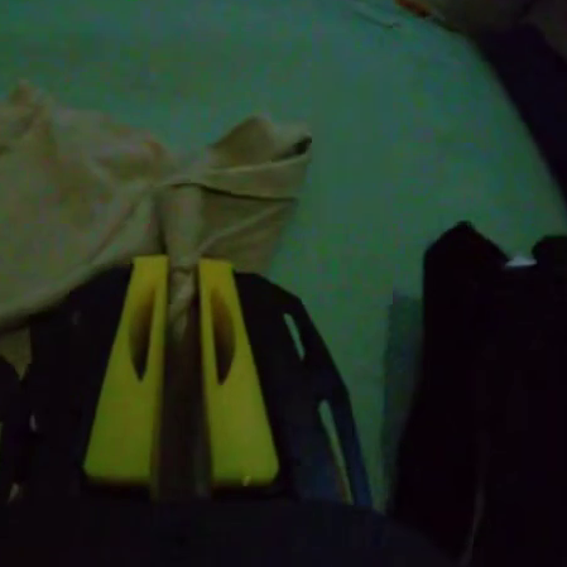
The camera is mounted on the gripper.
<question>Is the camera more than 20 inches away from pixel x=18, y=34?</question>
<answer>No</answer>
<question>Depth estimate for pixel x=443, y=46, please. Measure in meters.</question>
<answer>Estimated at 0.953 meters.</answer>
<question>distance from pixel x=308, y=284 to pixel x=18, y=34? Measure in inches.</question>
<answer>approx 16.5 inches</answer>
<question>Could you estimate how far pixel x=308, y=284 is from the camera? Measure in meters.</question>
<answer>Its depth is about 0.322 meters.</answer>
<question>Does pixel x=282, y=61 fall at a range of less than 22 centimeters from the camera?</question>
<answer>No</answer>
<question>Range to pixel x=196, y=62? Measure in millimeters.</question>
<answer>Depth: 364 millimeters.</answer>
